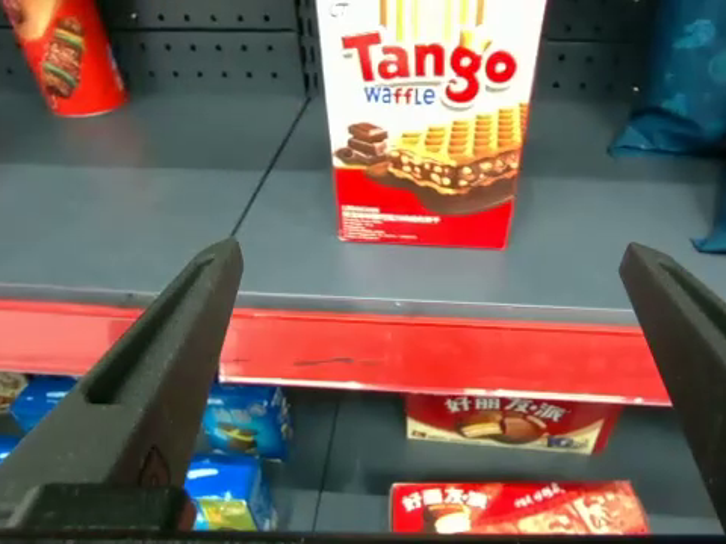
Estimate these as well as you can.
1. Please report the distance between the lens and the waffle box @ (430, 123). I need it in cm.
26.6 cm
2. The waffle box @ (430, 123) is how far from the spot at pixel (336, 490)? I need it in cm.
49.0 cm
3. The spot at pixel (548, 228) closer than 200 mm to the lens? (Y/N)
N
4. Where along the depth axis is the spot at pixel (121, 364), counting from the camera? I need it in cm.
8.9 cm
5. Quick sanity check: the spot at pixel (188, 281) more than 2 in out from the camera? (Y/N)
Y
